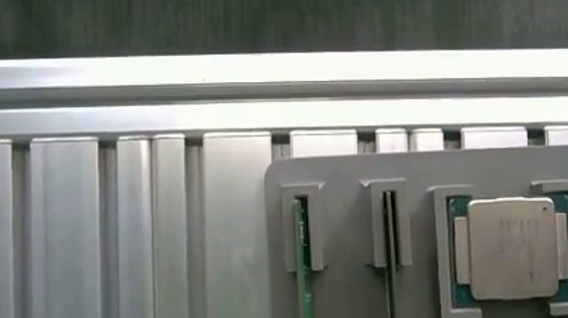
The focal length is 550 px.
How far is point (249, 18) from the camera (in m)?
1.105
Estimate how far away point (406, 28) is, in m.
1.120
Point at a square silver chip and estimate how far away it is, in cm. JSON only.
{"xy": [514, 248], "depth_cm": 23.3}
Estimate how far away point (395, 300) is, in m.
0.222
